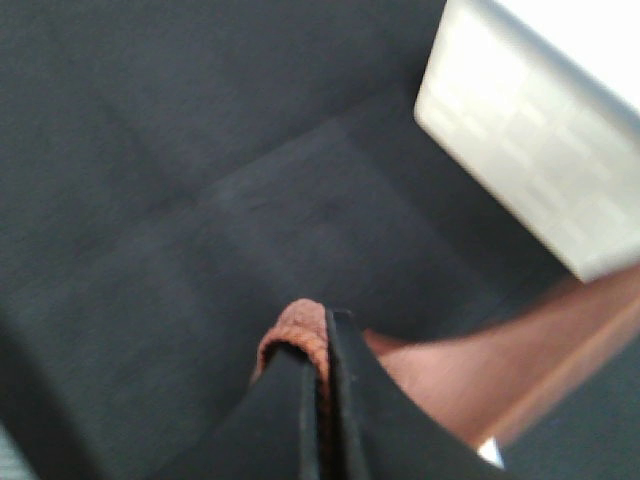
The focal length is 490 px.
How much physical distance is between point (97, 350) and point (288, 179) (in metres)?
0.26

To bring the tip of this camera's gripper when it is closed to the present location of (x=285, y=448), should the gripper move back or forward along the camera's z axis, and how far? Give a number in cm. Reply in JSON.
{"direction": "back", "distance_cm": 5.5}

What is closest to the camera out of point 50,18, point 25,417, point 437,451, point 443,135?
point 437,451

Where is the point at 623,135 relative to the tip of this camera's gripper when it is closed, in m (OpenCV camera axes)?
(0.223, -0.092, 0.244)

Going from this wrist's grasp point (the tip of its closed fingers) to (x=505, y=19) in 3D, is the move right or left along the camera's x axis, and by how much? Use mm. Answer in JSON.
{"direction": "right", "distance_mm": 152}

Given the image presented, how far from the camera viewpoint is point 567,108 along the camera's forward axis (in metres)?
0.40

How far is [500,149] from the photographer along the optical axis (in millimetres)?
489

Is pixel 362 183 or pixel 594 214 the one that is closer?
pixel 594 214

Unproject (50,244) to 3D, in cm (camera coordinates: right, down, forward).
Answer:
(-26.8, 2.6, 49.8)

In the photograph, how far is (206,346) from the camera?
466 millimetres

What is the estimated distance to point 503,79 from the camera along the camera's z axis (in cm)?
43.7

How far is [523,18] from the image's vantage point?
39.1cm

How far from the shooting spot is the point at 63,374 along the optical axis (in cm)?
44.2

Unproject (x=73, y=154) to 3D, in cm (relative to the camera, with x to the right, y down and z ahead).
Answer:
(-27.1, -7.1, 55.1)

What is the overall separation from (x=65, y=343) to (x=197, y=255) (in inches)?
5.57

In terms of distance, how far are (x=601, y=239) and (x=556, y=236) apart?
2.05 inches

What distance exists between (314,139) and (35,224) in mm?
313

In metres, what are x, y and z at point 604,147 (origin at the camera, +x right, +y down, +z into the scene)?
(0.222, -0.055, 0.386)

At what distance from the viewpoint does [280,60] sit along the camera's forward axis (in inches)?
25.65

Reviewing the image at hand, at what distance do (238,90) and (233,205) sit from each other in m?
0.17

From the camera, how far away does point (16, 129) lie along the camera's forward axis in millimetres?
560

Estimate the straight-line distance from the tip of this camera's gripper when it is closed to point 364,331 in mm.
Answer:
378

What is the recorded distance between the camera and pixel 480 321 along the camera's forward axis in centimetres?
50.5

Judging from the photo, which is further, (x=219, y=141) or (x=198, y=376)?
(x=219, y=141)

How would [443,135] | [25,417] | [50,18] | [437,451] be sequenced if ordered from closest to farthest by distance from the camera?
[437,451]
[25,417]
[443,135]
[50,18]

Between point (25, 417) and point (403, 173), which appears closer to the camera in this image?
point (25, 417)

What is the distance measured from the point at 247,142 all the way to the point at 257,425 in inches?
20.90
